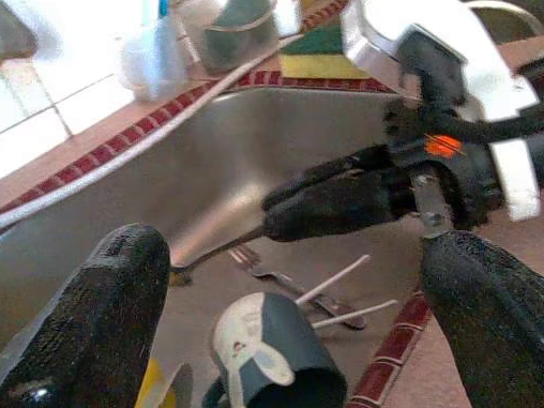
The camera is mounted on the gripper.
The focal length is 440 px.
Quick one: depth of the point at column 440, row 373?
16.1 cm
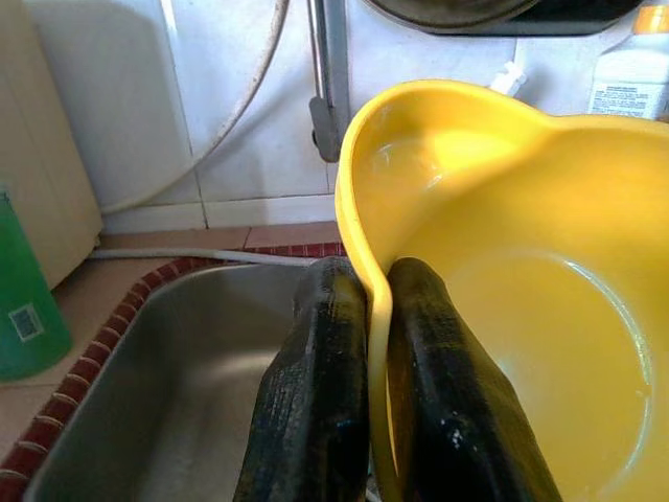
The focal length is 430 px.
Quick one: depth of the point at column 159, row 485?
37.4 cm
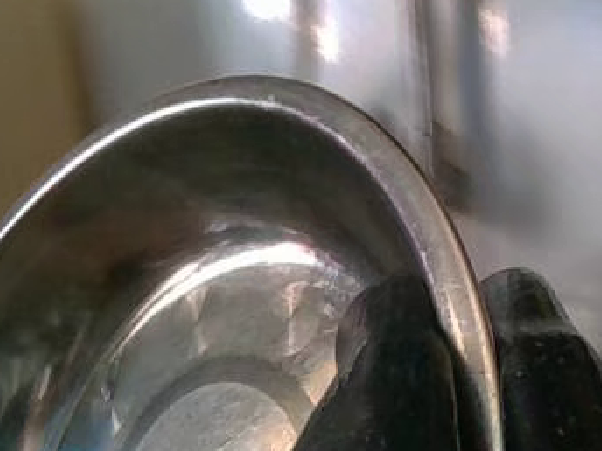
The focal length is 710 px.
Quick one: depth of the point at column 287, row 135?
12.7 cm
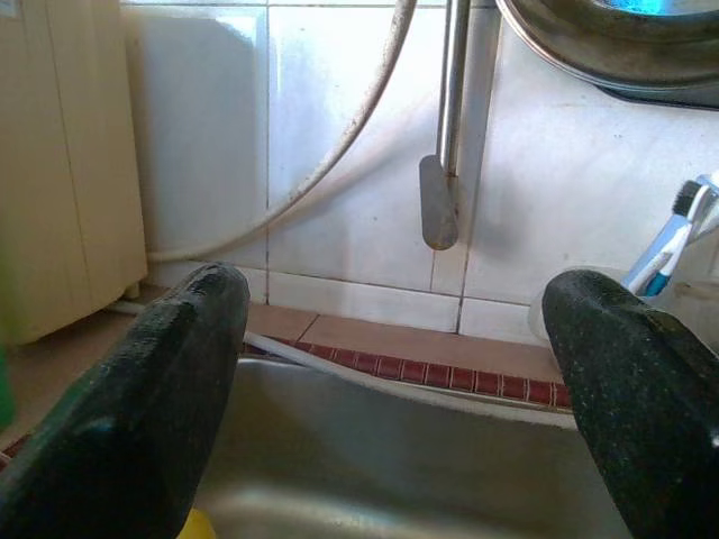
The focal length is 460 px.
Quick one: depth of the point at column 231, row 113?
40.7 cm
